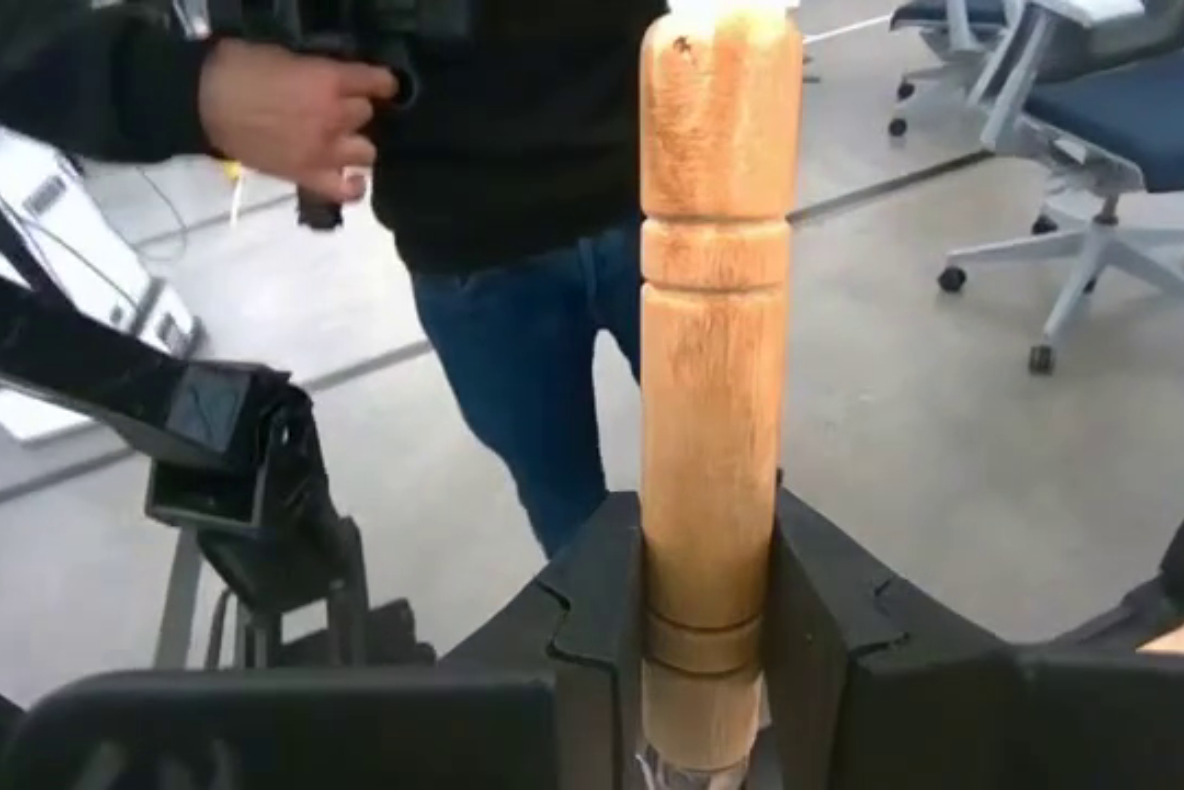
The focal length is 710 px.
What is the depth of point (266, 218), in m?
3.142
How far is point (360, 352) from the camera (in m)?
2.174
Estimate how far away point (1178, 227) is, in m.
1.760
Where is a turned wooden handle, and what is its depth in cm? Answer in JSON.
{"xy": [722, 58], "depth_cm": 6.5}
